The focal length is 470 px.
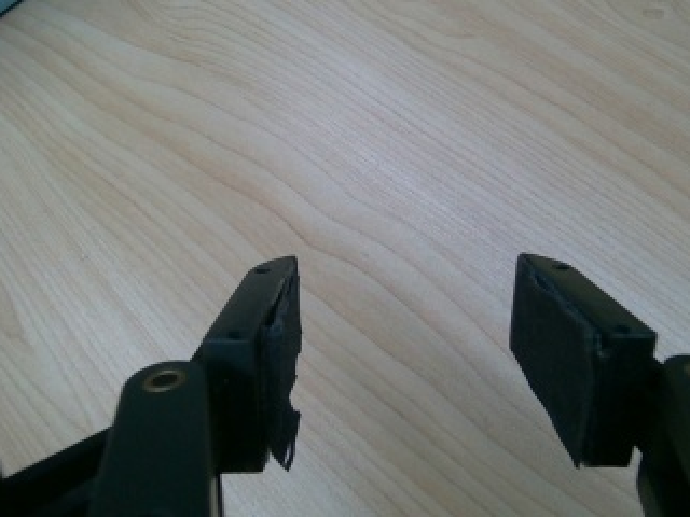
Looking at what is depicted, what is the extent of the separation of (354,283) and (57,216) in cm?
13.6

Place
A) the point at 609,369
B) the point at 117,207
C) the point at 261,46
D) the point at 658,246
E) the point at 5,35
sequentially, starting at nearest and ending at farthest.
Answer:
the point at 609,369
the point at 658,246
the point at 117,207
the point at 261,46
the point at 5,35

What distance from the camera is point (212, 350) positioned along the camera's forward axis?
0.230 feet

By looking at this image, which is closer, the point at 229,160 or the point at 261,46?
the point at 229,160

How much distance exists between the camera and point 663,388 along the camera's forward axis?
0.210 ft

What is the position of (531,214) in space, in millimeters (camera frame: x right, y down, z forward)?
(75, -18, 184)

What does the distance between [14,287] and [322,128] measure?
0.479 feet

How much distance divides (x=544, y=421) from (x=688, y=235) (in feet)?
0.303

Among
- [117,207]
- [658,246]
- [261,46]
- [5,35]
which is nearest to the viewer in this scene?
[658,246]

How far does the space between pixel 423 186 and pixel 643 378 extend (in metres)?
0.136

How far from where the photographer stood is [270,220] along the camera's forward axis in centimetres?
19.7

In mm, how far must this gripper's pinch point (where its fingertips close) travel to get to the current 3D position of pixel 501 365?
76

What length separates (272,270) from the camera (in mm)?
97

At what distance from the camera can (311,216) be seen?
7.70 inches

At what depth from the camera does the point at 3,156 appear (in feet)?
0.742

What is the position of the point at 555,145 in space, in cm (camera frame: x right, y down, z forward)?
(8.9, -4.8, 19.3)

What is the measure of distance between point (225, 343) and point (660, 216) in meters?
0.180

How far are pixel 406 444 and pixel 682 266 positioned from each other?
12.3 centimetres

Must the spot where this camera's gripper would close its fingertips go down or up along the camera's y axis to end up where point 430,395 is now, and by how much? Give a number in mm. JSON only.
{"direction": "down", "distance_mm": 42}

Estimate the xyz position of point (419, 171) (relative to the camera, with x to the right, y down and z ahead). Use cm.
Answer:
(3.2, -3.7, 19.7)

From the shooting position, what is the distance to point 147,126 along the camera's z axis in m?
0.222

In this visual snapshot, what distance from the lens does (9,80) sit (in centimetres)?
24.3

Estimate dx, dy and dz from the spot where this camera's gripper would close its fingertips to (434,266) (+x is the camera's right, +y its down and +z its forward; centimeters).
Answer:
(2.1, -0.3, 7.0)

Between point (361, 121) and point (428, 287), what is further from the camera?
point (361, 121)

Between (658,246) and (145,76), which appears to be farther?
(145,76)

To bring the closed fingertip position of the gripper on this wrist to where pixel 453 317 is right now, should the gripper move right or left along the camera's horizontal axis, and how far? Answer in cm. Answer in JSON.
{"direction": "right", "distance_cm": 2.6}

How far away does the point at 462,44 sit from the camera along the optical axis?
21.8cm
